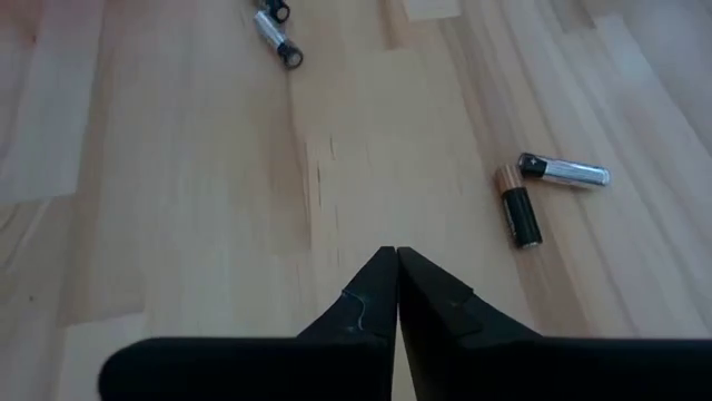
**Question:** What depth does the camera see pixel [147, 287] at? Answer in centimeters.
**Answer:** Around 19.2 cm

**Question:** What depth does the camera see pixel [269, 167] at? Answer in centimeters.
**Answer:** Around 22.0 cm

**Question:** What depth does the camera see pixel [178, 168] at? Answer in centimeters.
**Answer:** Around 22.1 cm

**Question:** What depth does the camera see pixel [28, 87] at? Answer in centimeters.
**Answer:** Around 24.6 cm

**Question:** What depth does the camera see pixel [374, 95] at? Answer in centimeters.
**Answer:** Around 24.2 cm

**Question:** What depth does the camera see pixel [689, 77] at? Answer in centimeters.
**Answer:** Around 24.6 cm

